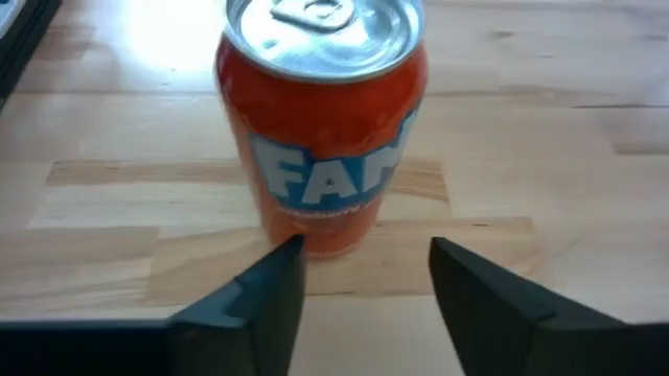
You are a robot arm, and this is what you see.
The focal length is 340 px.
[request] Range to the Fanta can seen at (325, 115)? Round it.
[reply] 9cm.
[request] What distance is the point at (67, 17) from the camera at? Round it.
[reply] 27cm.
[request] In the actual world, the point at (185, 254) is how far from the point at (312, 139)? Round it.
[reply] 12cm.
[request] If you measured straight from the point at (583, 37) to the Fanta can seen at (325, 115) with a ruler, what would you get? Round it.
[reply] 32cm.
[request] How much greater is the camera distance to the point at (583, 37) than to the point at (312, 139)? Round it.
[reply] 20cm.
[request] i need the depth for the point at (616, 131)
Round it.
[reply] 24cm.
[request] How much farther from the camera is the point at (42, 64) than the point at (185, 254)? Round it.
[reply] 6cm.
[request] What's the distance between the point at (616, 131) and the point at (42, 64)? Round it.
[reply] 42cm.
